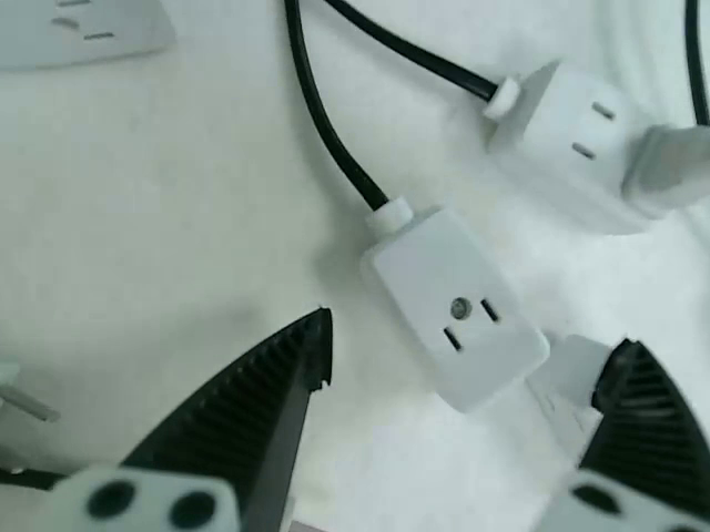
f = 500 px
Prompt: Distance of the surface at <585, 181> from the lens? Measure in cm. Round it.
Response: 14

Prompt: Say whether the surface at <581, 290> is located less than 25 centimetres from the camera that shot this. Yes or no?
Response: Yes

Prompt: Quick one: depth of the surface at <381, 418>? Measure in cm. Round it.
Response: 14

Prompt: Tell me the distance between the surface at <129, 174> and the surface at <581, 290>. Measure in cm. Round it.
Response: 13

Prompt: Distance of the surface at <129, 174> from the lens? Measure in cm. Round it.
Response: 13

